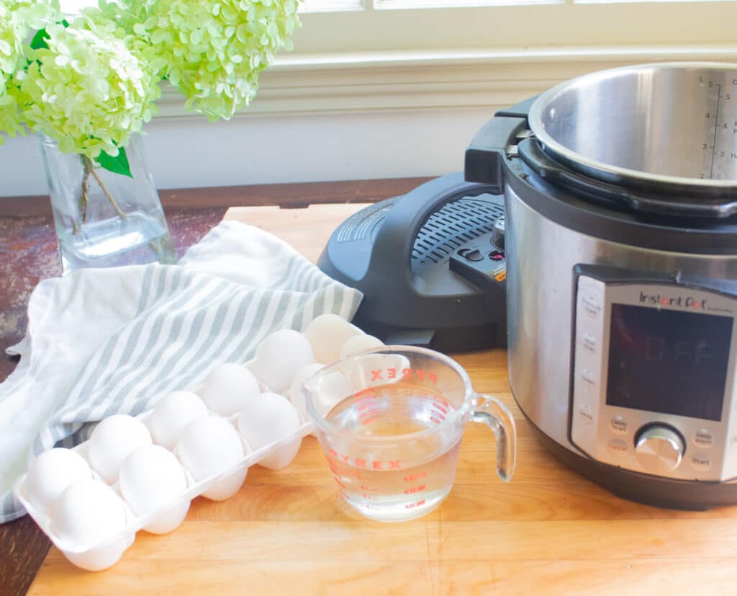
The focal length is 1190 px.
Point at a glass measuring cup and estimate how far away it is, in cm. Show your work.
Pixel: (399, 429)
Opposite edges: (308, 415), (514, 443)
Size in the image = sqrt((514 - 308)^2 + (443 - 415)^2) = 208 px
Real size: about 14.4 cm
Depth = focal length * real size / size in the image = 1190 * 14.4 / 208 = 82.4 cm
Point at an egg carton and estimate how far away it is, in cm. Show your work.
Pixel: (193, 489)
Opposite edges: (66, 554), (378, 341)
Size in the image = sqrt((378 - 66)^2 + (554 - 341)^2) = 378 px
Real size: about 26.0 cm
Depth = focal length * real size / size in the image = 1190 * 26.0 / 378 = 81.9 cm
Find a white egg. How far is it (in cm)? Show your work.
Pixel: (154, 485)
Opposite edges: (140, 446), (170, 531)
Size in the image = sqrt((170 - 140)^2 + (531 - 446)^2) = 90 px
Real size: about 6.1 cm
Depth = focal length * real size / size in the image = 1190 * 6.1 / 90 = 80.7 cm
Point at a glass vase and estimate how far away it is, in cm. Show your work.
Pixel: (105, 210)
Opposite edges: (40, 144), (175, 261)
Size in the image = sqrt((175 - 40)^2 + (261 - 144)^2) = 179 px
Real size: about 16.6 cm
Depth = focal length * real size / size in the image = 1190 * 16.6 / 179 = 110.4 cm
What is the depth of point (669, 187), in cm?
70.4
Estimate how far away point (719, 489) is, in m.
0.776
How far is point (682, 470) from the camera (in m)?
0.765
